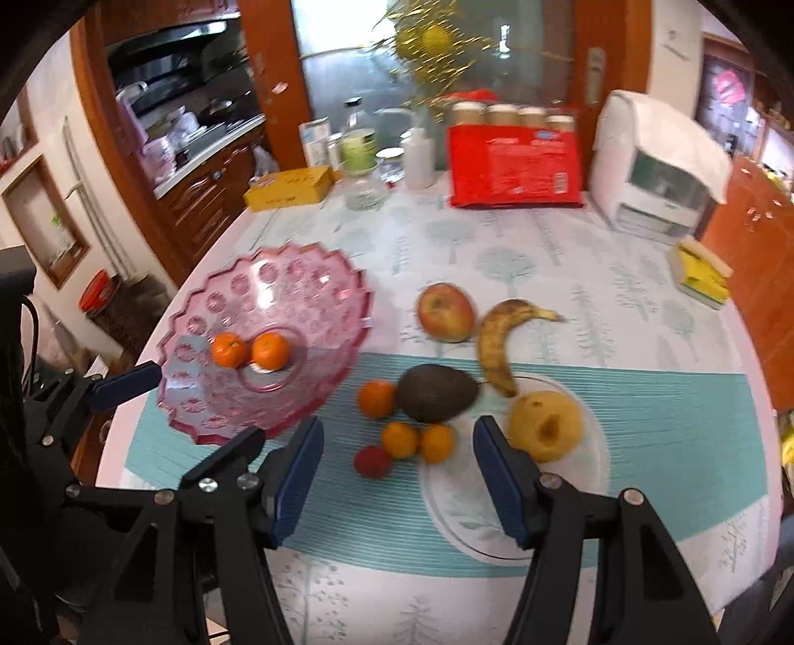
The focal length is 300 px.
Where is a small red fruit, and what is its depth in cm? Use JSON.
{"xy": [373, 462], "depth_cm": 25.3}
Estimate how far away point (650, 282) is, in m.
0.390
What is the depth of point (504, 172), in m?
0.455
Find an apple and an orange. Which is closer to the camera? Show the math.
Apple: at (445, 310), depth ≈ 31.4 cm
Orange: at (376, 395), depth ≈ 28.5 cm
Depths: 28.5 < 31.4
Closer to the camera: orange
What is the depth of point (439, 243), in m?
0.460
